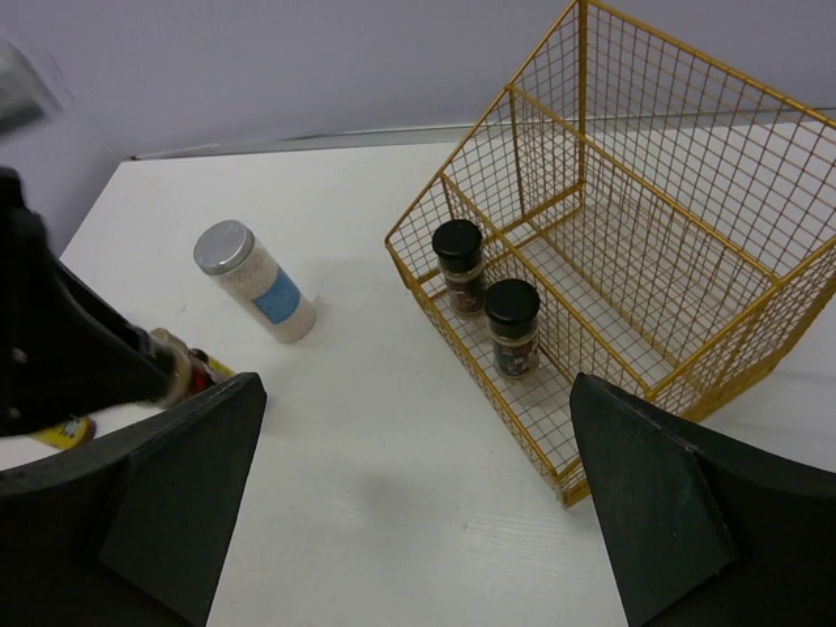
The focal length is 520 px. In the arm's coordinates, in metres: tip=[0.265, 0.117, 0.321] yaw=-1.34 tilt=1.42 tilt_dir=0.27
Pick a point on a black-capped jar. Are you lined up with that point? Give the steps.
Black-capped jar: pixel (512, 299)
Going straight down, the gripper lands at: (523, 544)
Gap right in the image: about 0.021 m (measured in the arm's xy plane; from this camera angle, the point appears left of the landing spot)
Gap up in the image: about 0.144 m
Image right, in the arm's axes = (cos(yaw), sin(yaw)) = (cos(-1.34), sin(-1.34)) = (0.229, -0.973)
Image up, in the arm's axes = (-sin(yaw), cos(yaw)) = (0.973, 0.229)
Move = gap right * image right + gap up * image up = 0.021 * (0.229, -0.973) + 0.144 * (0.973, 0.229) = (0.145, 0.013) m
Goal = tip + move = (0.265, 0.117) + (0.145, 0.013) = (0.410, 0.130) m
Distance to move = sqrt(0.145^2 + 0.013^2) = 0.146 m
Lined up (within 0.02 m)? 0.146 >= 0.02, so no
